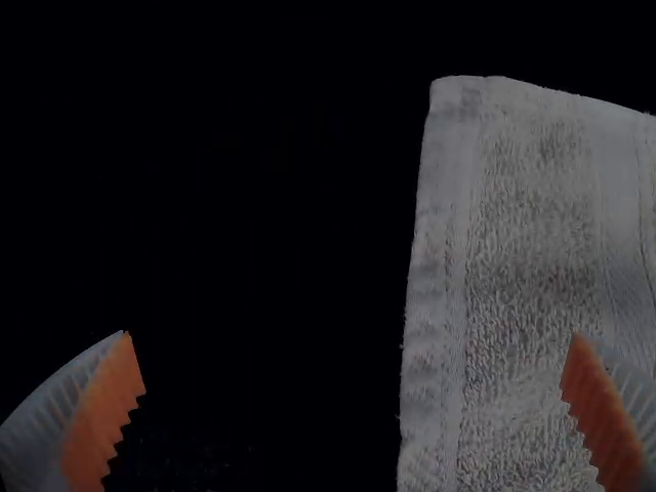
> What is the depth separation between the spot at pixel column 573, row 456 and the spot at pixel column 428, row 186, the farther of the two? No need to be exact.
Estimated 28 mm.
> What's the z-distance of the towel at pixel column 534, row 257 from the camera? No need to be exact.
The camera is 180 mm from the towel at pixel column 534, row 257.
> Please tell me the depth of the spot at pixel column 455, row 300 as seen from the camera. No need to be exact.
It's 176 mm away.
> I wonder if the spot at pixel column 132, row 336 is further away from the camera than the spot at pixel column 622, row 421.
yes
> Can you tell how far the spot at pixel column 447, row 220 is from the camera? No need to be exact.
Approximately 184 mm.
> What distance is the spot at pixel column 510, row 192 from the camera at? No need to be exact.
The depth is 186 mm.
> I'd like to know the distance between the spot at pixel column 573, row 456 and the towel at pixel column 534, row 257. No need to be exact.
Close to 68 mm.
